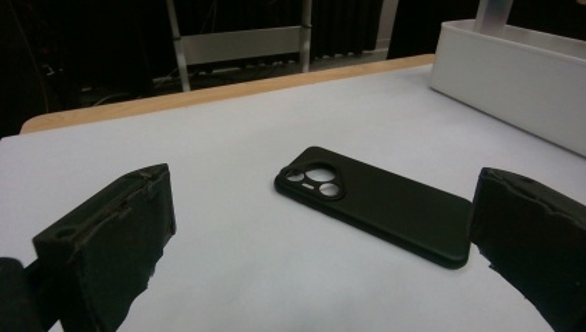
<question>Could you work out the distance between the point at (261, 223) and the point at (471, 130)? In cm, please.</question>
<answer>Around 29.7 cm, point to point.</answer>
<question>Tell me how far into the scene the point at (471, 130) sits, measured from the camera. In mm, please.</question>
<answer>Approximately 376 mm.</answer>
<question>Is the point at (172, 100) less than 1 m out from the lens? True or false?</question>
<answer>true</answer>
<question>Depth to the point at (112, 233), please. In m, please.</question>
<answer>Approximately 0.063 m.</answer>
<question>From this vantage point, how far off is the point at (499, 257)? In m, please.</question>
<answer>I'd estimate 0.081 m.</answer>
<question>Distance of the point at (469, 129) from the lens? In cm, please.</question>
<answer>Estimated at 37.8 cm.</answer>
